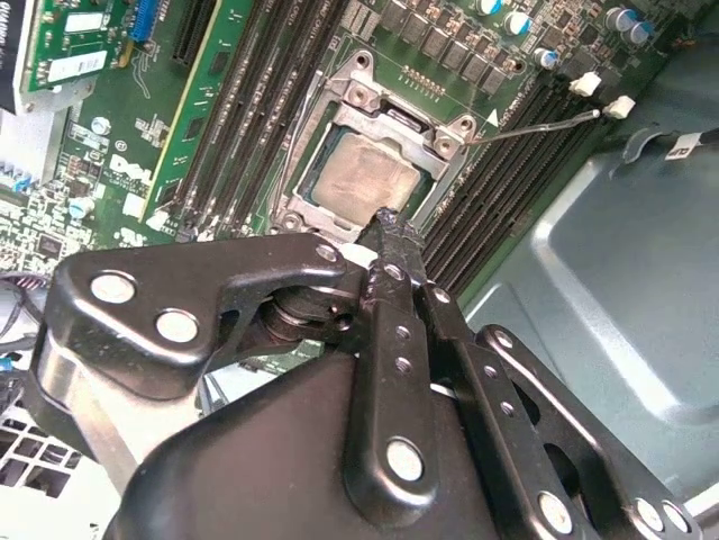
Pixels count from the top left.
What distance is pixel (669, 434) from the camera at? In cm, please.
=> I'd estimate 13 cm.
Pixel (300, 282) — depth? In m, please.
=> Somewhere near 0.10 m.
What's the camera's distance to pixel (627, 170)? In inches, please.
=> Depth: 8 in.
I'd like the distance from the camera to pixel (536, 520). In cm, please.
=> It's about 6 cm away.
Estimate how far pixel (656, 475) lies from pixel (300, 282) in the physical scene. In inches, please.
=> I'd say 5 in.
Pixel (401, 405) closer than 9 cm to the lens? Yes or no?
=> Yes
